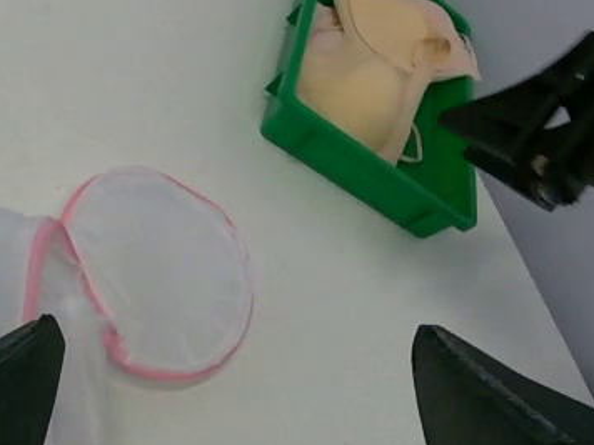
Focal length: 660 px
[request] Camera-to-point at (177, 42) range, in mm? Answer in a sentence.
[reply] As far as I can tell, the point at (177, 42) is 617 millimetres from the camera.
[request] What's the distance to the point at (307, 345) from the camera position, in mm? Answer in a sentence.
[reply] As far as I can tell, the point at (307, 345) is 543 millimetres from the camera.
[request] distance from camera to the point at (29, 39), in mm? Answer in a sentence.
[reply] The point at (29, 39) has a depth from the camera of 511 millimetres.
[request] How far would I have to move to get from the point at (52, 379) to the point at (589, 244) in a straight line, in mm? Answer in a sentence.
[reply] The segment joining the point at (52, 379) and the point at (589, 244) has a length of 795 millimetres.
